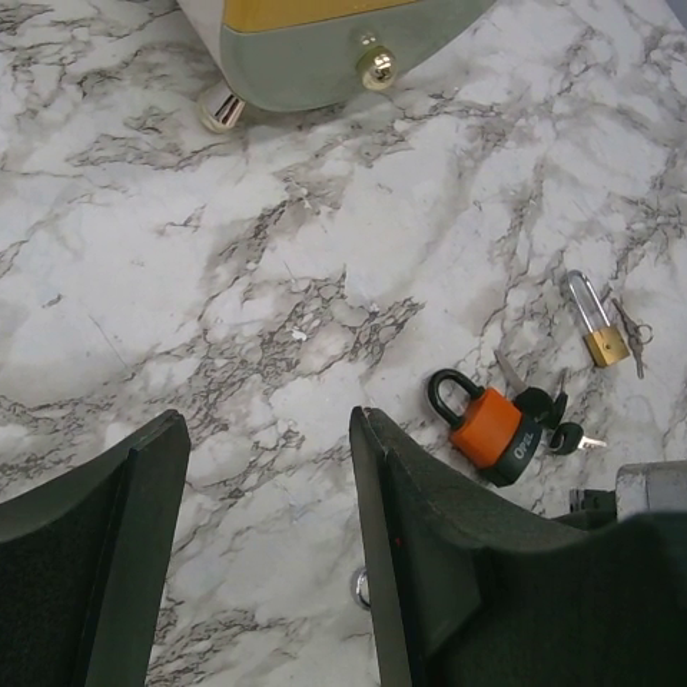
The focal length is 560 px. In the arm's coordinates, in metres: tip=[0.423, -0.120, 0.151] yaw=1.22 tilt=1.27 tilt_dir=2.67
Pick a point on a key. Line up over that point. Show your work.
Key: at (546, 418)
Spot straight below the gripper: (172, 486)
Offset right in the picture ≈ 0.228 m
Offset up in the picture ≈ 0.050 m
Picture right, in the arm's axes = (cos(yaw), sin(yaw)) = (cos(1.22), sin(1.22)) = (0.344, 0.939)
Picture up, in the arm's axes = (-sin(yaw), cos(yaw)) = (-0.939, 0.344)
Move = offset right × picture right + offset up × picture up = 0.228 × (0.344, 0.939) + 0.050 × (-0.939, 0.344) = (0.031, 0.231) m
Goal = tip + move = (0.423, -0.120) + (0.031, 0.231) = (0.454, 0.111) m
Distance to move = √(0.031² + 0.231²) = 0.233 m
Lined up before moving (within 0.02 m)? 0.233 ≥ 0.02, so no
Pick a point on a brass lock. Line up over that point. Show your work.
Brass lock: at (606, 339)
Spot straight below the gripper: (172, 486)
Offset right in the picture ≈ 0.297 m
Offset up in the picture ≈ 0.114 m
Picture right, in the arm's axes = (cos(yaw), sin(yaw)) = (cos(1.22), sin(1.22)) = (0.344, 0.939)
Picture up, in the arm's axes = (-sin(yaw), cos(yaw)) = (-0.939, 0.344)
Move = offset right × picture right + offset up × picture up = 0.297 × (0.344, 0.939) + 0.114 × (-0.939, 0.344) = (-0.005, 0.318) m
Goal = tip + move = (0.423, -0.120) + (-0.005, 0.318) = (0.418, 0.198) m
Distance to move = √((-0.005)² + 0.318²) = 0.318 m
Lined up before moving (within 0.02 m)? 0.318 ≥ 0.02, so no
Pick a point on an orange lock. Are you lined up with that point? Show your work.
Orange lock: at (490, 432)
Spot straight below the gripper: (172, 486)
Offset right in the picture ≈ 0.175 m
Offset up in the picture ≈ 0.035 m
Picture right, in the arm's axes = (cos(yaw), sin(yaw)) = (cos(1.22), sin(1.22)) = (0.344, 0.939)
Picture up, in the arm's axes = (-sin(yaw), cos(yaw)) = (-0.939, 0.344)
Move = offset right × picture right + offset up × picture up = 0.175 × (0.344, 0.939) + 0.035 × (-0.939, 0.344) = (0.027, 0.176) m
Goal = tip + move = (0.423, -0.120) + (0.027, 0.176) = (0.450, 0.056) m
Distance to move = √(0.027² + 0.176²) = 0.178 m
Lined up (within 0.02 m)? 0.178 ≥ 0.02, so no
